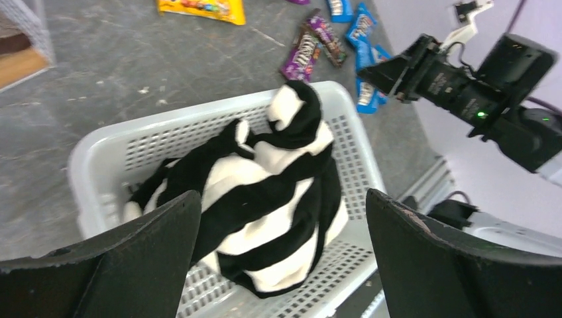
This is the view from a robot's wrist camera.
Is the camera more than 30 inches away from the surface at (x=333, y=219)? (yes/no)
no
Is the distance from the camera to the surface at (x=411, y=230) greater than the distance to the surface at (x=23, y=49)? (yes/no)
no
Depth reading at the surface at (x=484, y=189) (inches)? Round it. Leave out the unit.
29
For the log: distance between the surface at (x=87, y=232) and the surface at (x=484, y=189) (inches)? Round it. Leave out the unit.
33
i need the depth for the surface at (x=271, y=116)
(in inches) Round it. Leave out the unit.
14
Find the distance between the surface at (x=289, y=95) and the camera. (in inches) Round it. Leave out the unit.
13
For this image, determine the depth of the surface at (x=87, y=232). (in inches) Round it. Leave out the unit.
8
